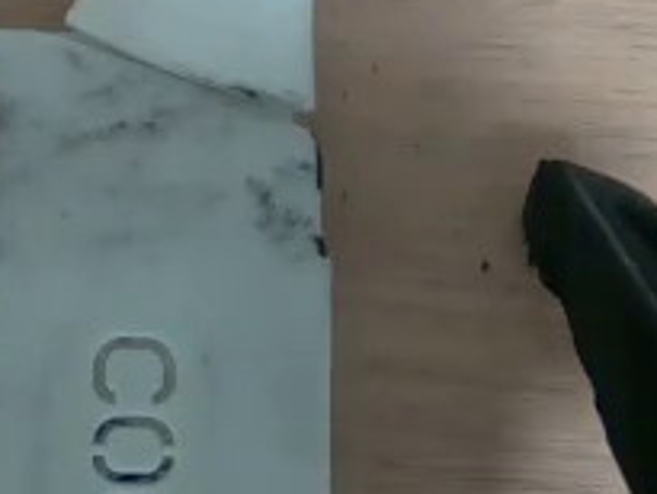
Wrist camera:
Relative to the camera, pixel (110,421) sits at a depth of 115 millimeters.
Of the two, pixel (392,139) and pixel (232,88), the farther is pixel (392,139).
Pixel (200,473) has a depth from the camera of 118 millimeters.
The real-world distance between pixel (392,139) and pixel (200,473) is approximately 55 millimeters.
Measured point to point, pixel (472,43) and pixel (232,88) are 42 millimeters apart.
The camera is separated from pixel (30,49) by 116 millimeters.
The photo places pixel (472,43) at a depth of 153 millimeters.
